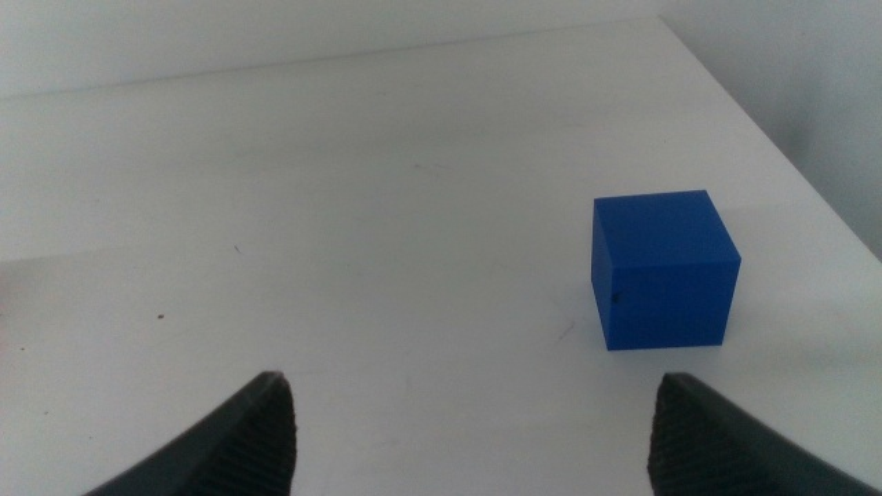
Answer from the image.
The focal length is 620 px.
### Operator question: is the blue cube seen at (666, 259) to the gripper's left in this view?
No.

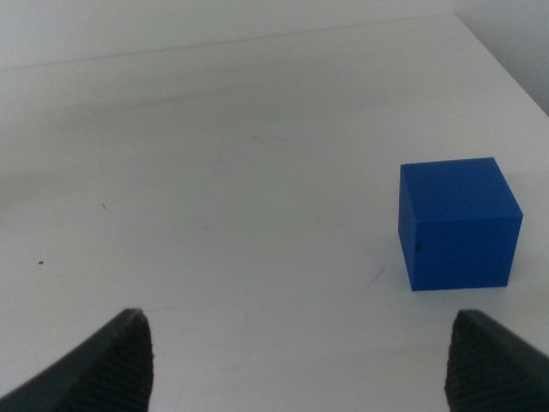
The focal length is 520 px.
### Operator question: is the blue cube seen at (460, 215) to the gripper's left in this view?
No.

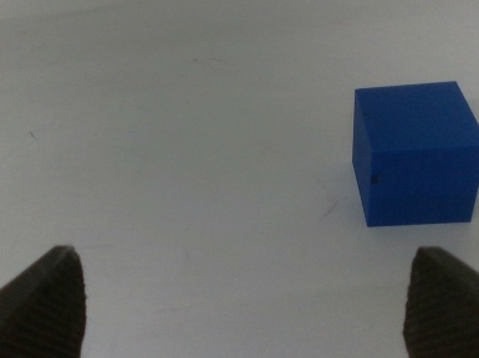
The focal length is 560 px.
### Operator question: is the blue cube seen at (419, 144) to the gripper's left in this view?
No.

